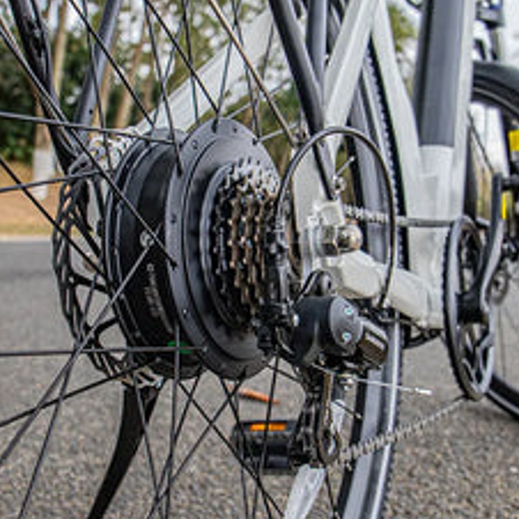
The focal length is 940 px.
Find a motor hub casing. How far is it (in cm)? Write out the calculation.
Pixel: (180, 251)
Opposite edges: (175, 136), (184, 377)
Apparent size = sqrt((184 - 175)^2 + (377 - 136)^2) = 241 px
True size: about 17.9 cm
Depth = focal length * true size / apparent size = 940 * 17.9 / 241 = 69.8 cm
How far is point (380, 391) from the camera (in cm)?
87.3
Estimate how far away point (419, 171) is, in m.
0.996
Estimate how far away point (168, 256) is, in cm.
67.8
